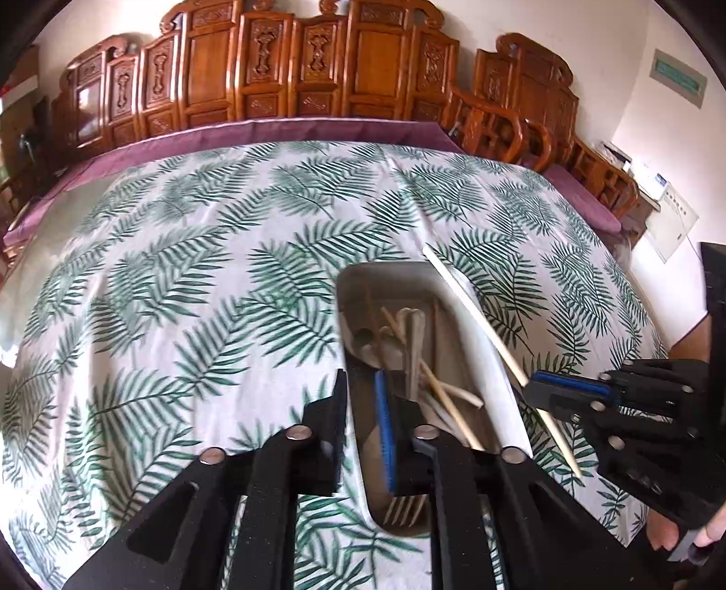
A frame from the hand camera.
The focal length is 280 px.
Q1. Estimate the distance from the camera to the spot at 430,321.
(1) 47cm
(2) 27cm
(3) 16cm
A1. 2

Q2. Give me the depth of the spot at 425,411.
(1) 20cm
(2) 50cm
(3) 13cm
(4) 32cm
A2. 1

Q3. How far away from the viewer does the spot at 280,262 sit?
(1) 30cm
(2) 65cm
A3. 1

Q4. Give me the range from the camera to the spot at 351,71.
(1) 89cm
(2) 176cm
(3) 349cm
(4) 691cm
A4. 1

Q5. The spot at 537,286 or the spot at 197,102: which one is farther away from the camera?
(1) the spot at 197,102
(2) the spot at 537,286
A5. 1

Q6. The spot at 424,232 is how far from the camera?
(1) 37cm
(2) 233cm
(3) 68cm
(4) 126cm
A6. 1

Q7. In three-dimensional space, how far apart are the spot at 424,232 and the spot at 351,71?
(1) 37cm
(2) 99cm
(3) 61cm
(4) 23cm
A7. 2

